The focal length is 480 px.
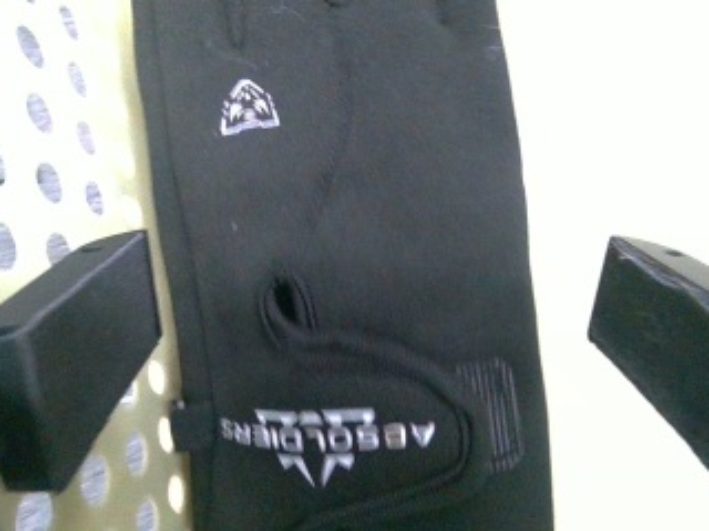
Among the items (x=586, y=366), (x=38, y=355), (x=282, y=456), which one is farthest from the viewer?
(x=586, y=366)

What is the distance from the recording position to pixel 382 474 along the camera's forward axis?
0.351ft

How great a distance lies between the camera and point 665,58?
15.1 cm

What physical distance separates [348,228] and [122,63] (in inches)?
3.53

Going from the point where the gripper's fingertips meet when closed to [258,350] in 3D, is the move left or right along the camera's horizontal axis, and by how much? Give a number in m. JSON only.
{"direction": "left", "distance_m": 0.030}

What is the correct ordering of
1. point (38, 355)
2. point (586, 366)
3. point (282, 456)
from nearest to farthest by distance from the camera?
point (38, 355) → point (282, 456) → point (586, 366)

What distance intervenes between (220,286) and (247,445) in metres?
0.038

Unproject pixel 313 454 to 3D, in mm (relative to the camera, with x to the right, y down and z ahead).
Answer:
(-9, 42, 107)

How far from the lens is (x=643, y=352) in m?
0.078

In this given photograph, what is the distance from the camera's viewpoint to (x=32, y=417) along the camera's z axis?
0.058 meters

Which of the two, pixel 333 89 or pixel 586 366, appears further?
pixel 586 366

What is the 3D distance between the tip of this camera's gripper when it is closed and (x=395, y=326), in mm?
12

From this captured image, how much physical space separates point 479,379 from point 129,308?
2.92 inches

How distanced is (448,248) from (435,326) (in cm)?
1.8

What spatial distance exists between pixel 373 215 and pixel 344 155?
0.016 meters

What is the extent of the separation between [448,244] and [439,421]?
39 mm

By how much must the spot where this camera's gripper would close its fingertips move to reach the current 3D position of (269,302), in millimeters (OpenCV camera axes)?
(-27, 6, 0)

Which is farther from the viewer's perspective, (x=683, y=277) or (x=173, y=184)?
(x=173, y=184)

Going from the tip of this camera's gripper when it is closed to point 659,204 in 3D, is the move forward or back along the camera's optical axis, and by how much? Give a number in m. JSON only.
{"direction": "forward", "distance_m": 0.036}

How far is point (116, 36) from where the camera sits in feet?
0.458

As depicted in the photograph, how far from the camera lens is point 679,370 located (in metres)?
0.071

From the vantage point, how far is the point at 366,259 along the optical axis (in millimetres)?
111

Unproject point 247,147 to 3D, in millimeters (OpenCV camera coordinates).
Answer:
(-26, -29, 116)

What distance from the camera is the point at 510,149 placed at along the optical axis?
4.45 inches

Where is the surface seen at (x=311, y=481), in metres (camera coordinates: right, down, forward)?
(-0.010, 0.049, 0.108)

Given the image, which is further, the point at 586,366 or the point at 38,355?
the point at 586,366

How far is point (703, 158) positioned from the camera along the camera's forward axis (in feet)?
0.489
